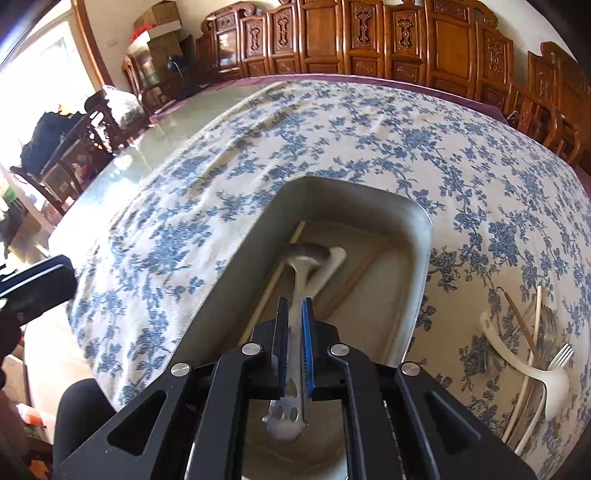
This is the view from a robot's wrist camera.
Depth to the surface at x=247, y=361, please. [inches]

Approximately 2.9 in.

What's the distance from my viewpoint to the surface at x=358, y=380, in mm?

Close to 63 mm.

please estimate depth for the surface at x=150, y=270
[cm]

The camera is 22.3 cm from the surface at x=150, y=270.

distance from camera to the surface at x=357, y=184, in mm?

Around 172 mm.

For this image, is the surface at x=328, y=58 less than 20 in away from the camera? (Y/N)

N

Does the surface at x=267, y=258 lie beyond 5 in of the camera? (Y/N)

Y

